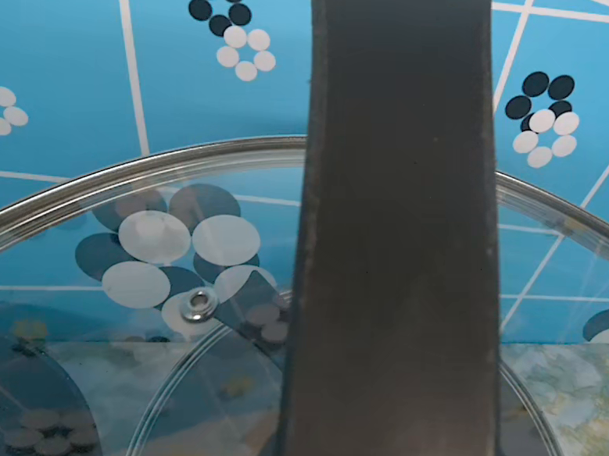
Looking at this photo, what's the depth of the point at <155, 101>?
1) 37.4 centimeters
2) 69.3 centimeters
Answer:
1
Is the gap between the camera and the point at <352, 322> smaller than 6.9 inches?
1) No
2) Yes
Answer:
2
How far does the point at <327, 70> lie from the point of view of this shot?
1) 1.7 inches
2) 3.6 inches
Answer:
2
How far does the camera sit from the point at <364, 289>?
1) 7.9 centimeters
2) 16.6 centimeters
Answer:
1
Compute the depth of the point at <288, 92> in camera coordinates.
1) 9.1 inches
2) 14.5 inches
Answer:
2
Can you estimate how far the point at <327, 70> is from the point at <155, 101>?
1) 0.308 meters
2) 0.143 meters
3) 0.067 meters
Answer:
1
